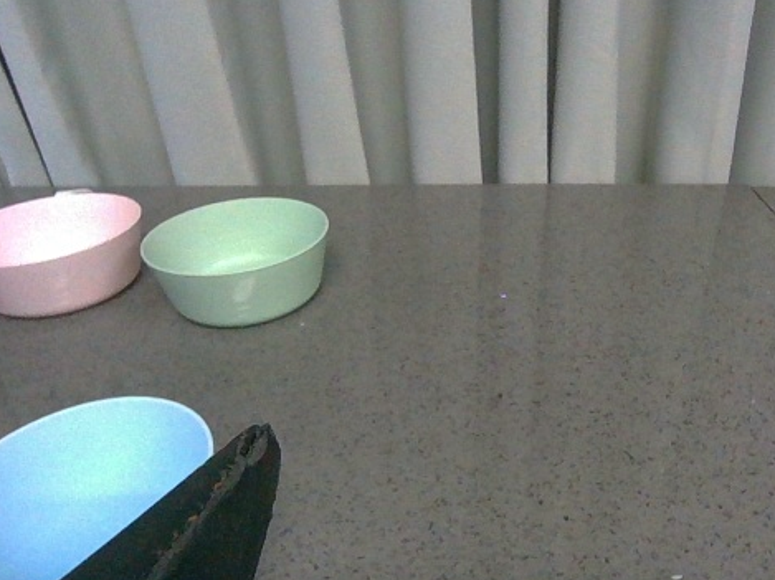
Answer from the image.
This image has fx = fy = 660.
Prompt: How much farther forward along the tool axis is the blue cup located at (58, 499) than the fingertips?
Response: 8.4 cm or so.

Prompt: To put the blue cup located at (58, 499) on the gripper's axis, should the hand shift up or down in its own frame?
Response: It's down in the gripper's frame.

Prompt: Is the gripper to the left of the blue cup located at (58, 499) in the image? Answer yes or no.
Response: no

